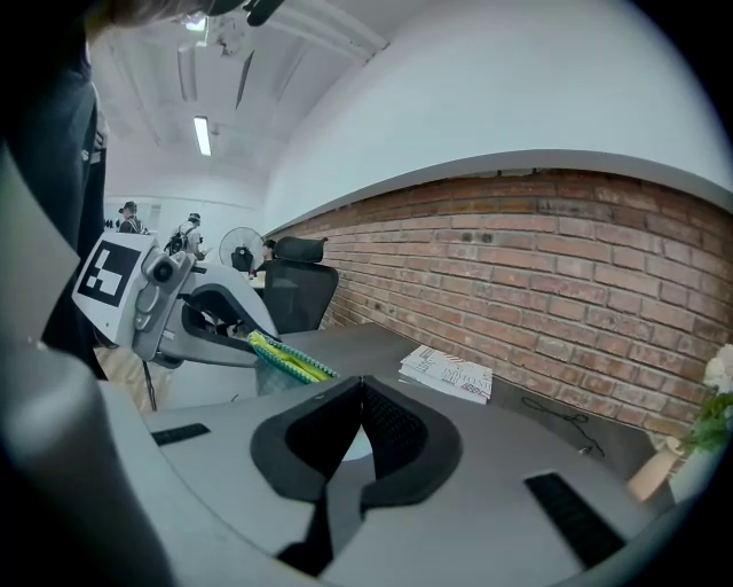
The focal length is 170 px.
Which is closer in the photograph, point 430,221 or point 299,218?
point 430,221

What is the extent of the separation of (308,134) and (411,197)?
1.852 meters

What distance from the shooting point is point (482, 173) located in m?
0.478

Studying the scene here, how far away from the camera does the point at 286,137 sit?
2.298m

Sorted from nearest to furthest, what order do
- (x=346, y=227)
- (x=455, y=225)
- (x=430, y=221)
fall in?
(x=455, y=225) < (x=430, y=221) < (x=346, y=227)

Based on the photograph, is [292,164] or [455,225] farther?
[292,164]

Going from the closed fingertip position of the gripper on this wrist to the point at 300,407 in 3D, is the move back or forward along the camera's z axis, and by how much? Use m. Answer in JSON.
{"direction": "back", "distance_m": 0.044}

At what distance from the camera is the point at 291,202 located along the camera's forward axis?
1.761m

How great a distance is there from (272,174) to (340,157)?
3.637 meters

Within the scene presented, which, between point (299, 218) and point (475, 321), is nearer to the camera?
point (475, 321)

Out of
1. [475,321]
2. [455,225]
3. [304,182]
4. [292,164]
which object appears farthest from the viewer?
[292,164]

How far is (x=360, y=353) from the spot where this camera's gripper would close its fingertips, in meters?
0.494

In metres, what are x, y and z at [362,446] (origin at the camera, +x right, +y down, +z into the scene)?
(-0.004, 0.268, 0.238)

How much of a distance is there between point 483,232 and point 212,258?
15.479 feet

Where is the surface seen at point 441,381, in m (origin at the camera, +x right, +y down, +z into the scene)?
(0.199, 0.236, 0.400)

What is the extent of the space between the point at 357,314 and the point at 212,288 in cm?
91.8

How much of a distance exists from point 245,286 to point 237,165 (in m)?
4.751

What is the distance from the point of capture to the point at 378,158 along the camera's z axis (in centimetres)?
70.7

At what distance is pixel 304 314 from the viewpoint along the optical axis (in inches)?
36.09

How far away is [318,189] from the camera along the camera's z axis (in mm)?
1201

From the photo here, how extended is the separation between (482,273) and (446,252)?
0.161 m

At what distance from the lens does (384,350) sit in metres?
0.617

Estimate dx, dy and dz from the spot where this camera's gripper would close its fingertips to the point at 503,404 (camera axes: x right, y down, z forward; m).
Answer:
(0.375, 0.249, 0.232)

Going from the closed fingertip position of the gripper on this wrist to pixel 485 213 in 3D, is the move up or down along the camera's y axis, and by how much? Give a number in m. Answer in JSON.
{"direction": "up", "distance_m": 0.320}

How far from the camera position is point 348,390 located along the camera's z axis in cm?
9.4

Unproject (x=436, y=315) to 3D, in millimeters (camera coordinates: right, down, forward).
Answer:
(284, 99, 650)

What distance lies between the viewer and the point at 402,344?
0.683 meters
